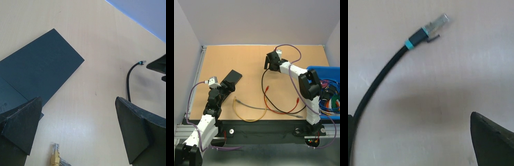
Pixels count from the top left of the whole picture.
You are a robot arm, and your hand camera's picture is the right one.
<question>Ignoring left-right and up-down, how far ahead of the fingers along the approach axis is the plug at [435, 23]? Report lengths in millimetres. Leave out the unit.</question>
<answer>87</answer>
